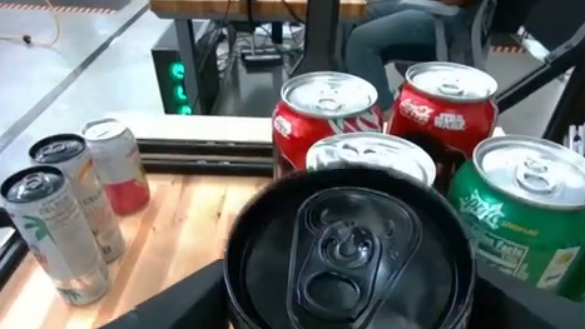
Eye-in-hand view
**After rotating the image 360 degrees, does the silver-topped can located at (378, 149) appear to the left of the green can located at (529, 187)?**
yes

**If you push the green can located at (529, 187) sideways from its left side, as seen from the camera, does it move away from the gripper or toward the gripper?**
away from the gripper

